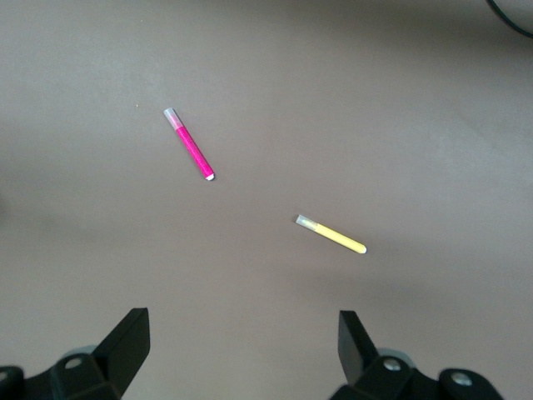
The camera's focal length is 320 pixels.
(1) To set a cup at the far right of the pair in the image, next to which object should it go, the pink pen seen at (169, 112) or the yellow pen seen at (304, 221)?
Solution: The yellow pen.
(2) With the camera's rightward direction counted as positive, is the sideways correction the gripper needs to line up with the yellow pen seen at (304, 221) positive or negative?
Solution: Positive.
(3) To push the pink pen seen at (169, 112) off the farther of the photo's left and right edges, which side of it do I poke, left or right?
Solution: Left.
